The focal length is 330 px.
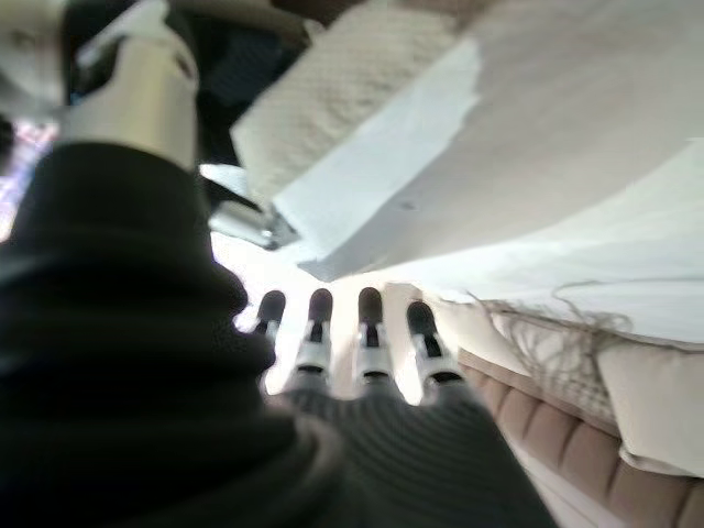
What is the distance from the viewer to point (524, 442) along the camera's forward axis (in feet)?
4.13
